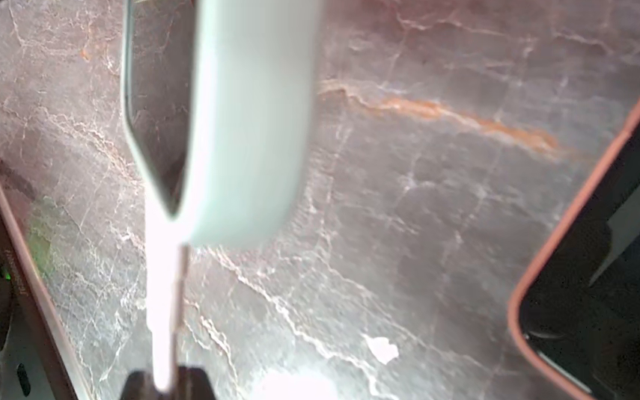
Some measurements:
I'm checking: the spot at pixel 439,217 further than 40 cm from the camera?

no

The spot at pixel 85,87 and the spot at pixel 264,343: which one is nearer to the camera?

the spot at pixel 264,343

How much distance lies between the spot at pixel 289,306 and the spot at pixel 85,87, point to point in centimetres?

roughly 17.6 cm

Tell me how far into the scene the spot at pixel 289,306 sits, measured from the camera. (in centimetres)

roughly 19.8 cm

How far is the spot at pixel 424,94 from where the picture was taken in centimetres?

roughly 19.3 cm

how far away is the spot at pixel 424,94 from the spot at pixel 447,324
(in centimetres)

roughly 7.0 cm

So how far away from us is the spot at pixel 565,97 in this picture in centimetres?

roughly 17.8 cm

